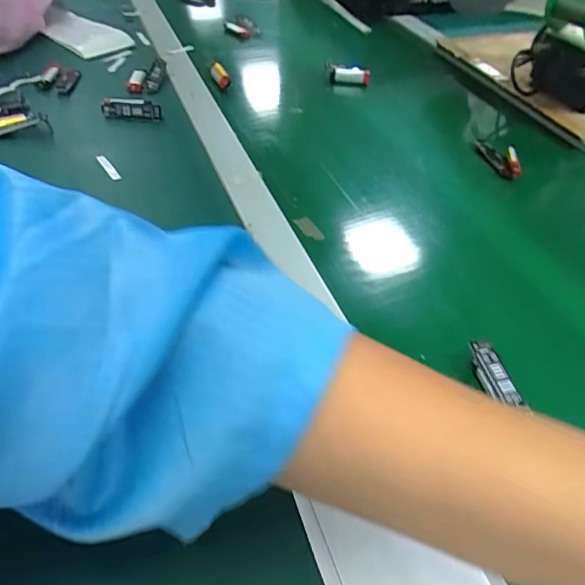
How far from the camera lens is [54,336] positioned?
154 millimetres

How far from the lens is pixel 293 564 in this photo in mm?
319

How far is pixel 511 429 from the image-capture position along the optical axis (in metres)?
0.156

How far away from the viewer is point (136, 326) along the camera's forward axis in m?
0.166

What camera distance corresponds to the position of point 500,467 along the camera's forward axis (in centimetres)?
14.9

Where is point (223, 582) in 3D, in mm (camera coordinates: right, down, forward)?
(-45, 187, 317)

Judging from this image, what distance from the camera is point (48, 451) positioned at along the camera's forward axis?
0.161 metres

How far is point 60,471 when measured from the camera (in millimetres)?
169

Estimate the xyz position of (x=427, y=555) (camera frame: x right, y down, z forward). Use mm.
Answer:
(65, 127, 237)

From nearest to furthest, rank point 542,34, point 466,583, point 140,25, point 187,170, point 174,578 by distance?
point 466,583 → point 174,578 → point 187,170 → point 542,34 → point 140,25

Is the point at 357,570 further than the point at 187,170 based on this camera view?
No

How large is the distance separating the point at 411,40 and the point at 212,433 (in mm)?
896

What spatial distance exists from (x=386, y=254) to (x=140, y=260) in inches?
43.15

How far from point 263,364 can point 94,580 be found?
23.1 centimetres

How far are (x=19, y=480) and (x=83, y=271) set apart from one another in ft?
0.251

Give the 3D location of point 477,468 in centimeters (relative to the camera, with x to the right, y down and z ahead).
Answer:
(5.6, 5.4, 15.0)

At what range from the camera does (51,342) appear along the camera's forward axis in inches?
6.02

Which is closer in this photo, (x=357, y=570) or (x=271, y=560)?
(x=357, y=570)

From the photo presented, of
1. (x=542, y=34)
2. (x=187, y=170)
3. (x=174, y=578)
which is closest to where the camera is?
(x=174, y=578)

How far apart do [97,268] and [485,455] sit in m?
0.139

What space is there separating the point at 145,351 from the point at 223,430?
0.038 metres

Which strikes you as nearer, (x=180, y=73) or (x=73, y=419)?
(x=73, y=419)

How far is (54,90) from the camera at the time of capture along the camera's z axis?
638 mm
